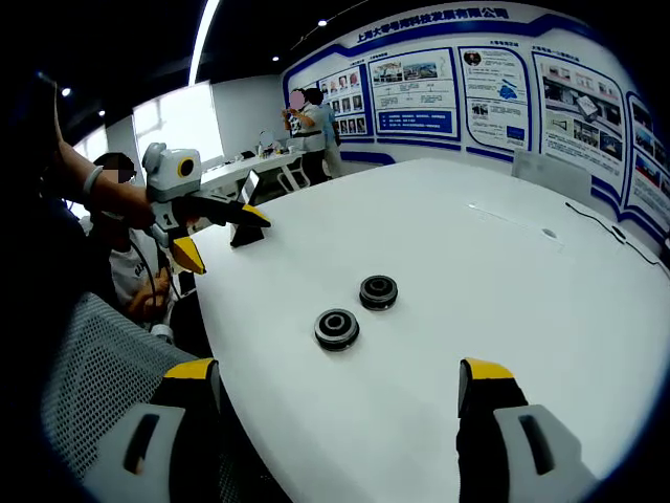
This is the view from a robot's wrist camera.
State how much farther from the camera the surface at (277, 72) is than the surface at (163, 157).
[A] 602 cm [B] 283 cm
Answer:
B
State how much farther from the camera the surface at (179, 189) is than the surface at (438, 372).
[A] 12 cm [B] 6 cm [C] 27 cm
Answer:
B
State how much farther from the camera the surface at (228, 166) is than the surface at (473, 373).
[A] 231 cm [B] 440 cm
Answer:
A
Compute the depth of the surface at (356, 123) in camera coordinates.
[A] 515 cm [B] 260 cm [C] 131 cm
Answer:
B
